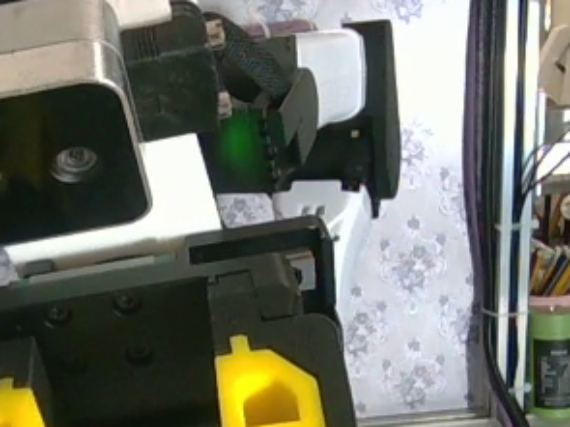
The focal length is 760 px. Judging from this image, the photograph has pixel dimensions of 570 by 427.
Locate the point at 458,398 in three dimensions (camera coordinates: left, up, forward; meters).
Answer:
(-0.182, -0.198, 0.819)

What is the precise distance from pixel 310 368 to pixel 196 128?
52mm

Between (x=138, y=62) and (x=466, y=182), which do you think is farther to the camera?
(x=466, y=182)

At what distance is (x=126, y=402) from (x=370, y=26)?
382 mm

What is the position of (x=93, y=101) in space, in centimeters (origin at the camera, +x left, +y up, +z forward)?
(3.2, 1.9, 12.6)

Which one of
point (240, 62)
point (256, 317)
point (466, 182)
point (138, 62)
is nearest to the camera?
point (138, 62)

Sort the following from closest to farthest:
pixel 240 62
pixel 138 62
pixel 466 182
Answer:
pixel 138 62, pixel 240 62, pixel 466 182

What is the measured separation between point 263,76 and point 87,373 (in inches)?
5.87

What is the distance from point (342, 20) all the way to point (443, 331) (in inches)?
12.82

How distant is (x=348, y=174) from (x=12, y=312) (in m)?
0.378

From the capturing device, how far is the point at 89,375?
0.573 feet

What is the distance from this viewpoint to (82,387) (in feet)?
0.576

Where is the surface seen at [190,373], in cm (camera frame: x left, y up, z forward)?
(2.3, -3.9, 18.0)

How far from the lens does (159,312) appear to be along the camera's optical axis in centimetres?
17.0

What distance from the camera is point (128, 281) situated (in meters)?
0.169

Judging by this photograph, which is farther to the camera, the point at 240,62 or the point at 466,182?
the point at 466,182

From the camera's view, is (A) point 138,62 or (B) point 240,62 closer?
(A) point 138,62

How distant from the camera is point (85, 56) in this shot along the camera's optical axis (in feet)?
0.406

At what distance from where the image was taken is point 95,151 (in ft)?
0.448

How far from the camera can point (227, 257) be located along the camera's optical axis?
0.185m

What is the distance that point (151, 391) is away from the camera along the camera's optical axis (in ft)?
0.592

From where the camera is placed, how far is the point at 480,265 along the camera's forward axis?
772 millimetres

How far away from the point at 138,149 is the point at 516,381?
0.714 metres
